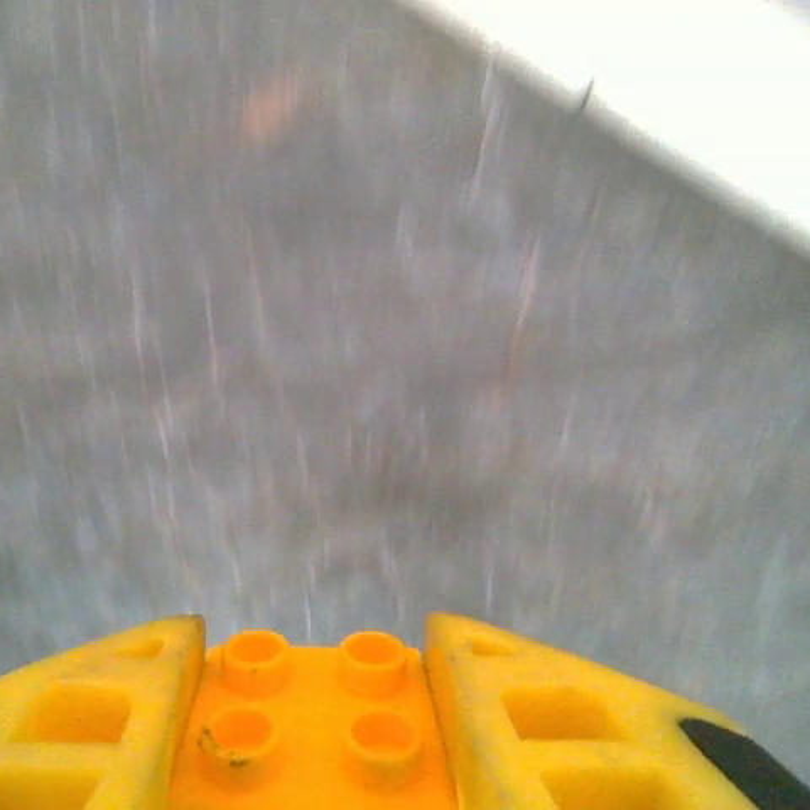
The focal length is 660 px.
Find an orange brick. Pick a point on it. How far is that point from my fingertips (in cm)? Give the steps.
Where the fingertips would meet: at (320, 647), depth ≈ 9.3 cm
Orange brick: at (319, 734), depth ≈ 7.4 cm
Forward = object depth - fingertip depth = 7.4 - 9.3 = -1.9 cm
Right of the fingertips ≈ 0.0 cm
Down from the fingertips ≈ 0.2 cm
Total distance = sqrt(forward^2 + right^2 + down^2) = sqrt((-1.9)^2 + 0.0^2 + 0.2^2) = 1.9 cm
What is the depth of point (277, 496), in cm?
18.2
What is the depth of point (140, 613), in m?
0.19
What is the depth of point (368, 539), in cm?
17.8
